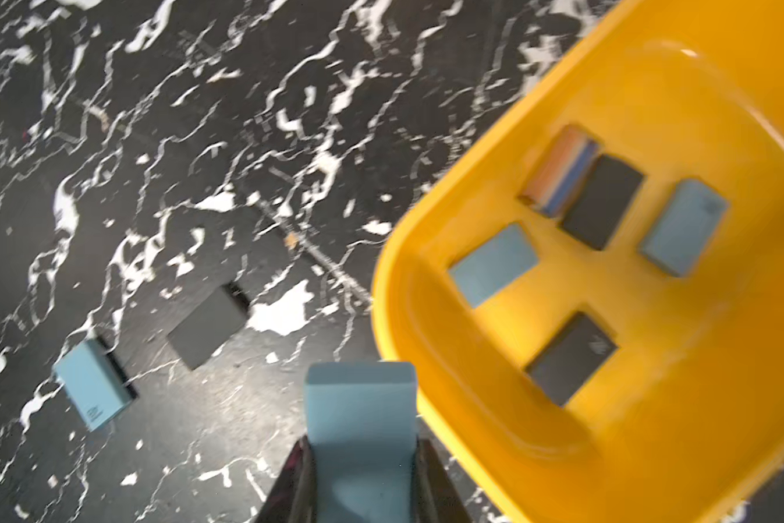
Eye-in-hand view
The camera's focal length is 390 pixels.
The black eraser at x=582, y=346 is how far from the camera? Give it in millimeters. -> Approximately 208 mm.
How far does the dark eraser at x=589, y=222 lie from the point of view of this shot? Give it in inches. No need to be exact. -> Approximately 8 in.
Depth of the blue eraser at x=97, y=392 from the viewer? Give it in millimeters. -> Approximately 230 mm.
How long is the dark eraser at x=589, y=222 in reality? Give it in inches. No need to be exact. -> Approximately 2 in.
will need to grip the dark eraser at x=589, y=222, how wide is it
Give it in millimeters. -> Approximately 25 mm.
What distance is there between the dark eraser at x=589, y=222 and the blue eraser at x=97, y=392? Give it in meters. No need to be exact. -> Approximately 0.29 m.
